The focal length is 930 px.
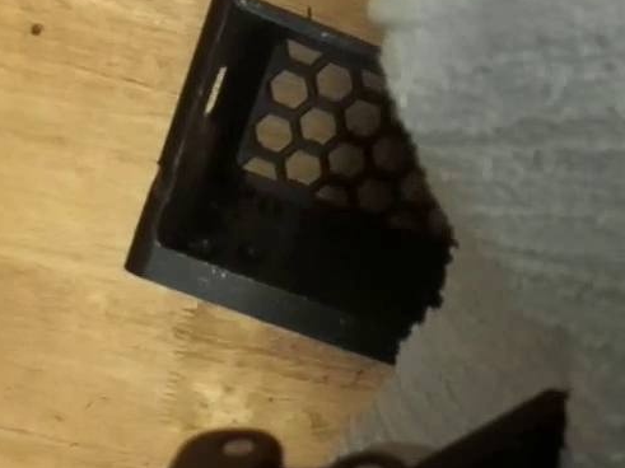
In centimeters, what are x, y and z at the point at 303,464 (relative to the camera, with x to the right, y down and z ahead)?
(-0.4, 10.1, 40.6)

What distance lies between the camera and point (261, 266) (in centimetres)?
26.5

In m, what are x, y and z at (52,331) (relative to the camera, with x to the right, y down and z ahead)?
(-0.105, 0.040, 0.397)

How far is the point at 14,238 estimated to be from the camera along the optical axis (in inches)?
15.36

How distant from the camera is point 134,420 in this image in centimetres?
40.5

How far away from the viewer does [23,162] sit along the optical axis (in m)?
0.38

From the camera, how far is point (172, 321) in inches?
15.56

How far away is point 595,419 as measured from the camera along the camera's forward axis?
0.429 feet

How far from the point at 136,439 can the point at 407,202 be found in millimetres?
156

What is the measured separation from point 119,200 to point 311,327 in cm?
15.8

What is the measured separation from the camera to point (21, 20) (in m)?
0.37

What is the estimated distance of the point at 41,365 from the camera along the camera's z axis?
15.77 inches

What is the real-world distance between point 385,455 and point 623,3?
2.70 inches

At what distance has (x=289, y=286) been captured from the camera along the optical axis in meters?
0.26

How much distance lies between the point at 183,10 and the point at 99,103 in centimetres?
4.9

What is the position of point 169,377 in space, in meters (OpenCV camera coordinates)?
(-0.059, 0.061, 0.400)
